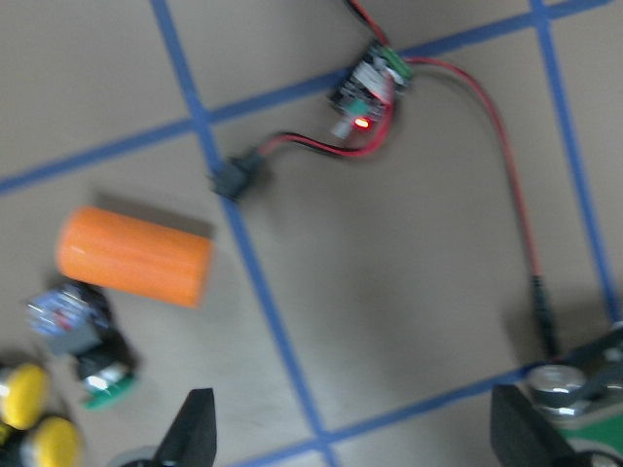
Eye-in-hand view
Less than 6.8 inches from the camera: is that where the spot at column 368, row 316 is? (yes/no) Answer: No.
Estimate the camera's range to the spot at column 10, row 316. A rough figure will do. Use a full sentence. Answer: In this image, the depth of the spot at column 10, row 316 is roughly 13 inches.
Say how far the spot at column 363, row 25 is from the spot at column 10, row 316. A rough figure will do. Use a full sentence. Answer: The segment joining the spot at column 363, row 25 and the spot at column 10, row 316 has a length of 12 inches.
